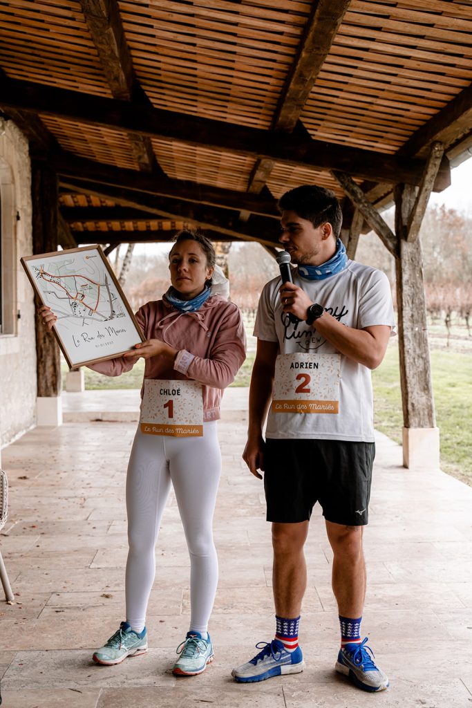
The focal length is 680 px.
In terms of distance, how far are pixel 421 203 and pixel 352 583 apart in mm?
4160

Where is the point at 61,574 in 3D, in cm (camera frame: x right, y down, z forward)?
(-88, 111, 341)

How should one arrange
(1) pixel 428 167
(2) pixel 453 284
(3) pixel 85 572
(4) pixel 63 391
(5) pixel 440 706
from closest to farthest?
(5) pixel 440 706
(3) pixel 85 572
(1) pixel 428 167
(4) pixel 63 391
(2) pixel 453 284

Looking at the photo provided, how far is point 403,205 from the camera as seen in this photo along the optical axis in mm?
6066

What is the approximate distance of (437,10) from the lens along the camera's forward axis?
3.63m

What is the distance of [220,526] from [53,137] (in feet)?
18.8

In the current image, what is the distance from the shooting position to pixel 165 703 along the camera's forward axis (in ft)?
7.09

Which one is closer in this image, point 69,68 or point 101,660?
point 101,660

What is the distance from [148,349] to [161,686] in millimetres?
1127

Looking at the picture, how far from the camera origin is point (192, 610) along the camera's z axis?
238 centimetres

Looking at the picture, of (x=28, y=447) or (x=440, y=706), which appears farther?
(x=28, y=447)

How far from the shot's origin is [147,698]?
7.17ft

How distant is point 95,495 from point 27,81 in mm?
3521

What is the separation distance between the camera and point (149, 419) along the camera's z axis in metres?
2.36

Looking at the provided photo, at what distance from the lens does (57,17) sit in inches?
179

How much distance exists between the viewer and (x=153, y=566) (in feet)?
7.94

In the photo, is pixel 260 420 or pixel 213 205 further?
pixel 213 205

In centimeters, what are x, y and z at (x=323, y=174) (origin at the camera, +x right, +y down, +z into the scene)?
(95, -195, 735)

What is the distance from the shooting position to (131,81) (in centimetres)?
545

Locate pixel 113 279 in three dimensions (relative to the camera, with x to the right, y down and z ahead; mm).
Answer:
(-445, -270, 2465)

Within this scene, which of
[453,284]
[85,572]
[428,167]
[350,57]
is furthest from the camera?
[453,284]

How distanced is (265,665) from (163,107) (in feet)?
16.5

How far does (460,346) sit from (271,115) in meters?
15.0
